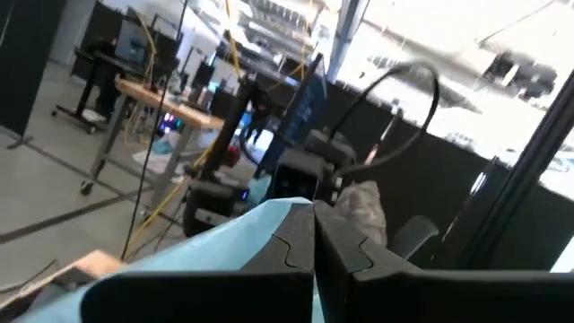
Operator: depth of the spot at pixel (395, 209)
Give it in meters.
Robot: 2.29 m
Operator: Is it the spot at pixel (303, 257) or the spot at pixel (114, 196) that's closer to the camera?
Robot: The spot at pixel (303, 257)
Operator: how far away is the spot at pixel (538, 17) from the camera in this shot
Give it in meters.
Robot: 2.38 m
Operator: Which one's nearer, the spot at pixel (476, 74) or the spot at pixel (199, 24)?
Robot: The spot at pixel (476, 74)
Operator: How far off is the spot at pixel (168, 15) from whoever took this picture? Give it in meters.
Robot: 4.15 m
Operator: distance the spot at pixel (395, 209) and the spot at pixel (538, 17)
Give it in meters.
Robot: 1.99 m
Operator: Distance between the spot at pixel (168, 15) and the spot at pixel (199, 24) please
Give it in meters.
Robot: 0.45 m
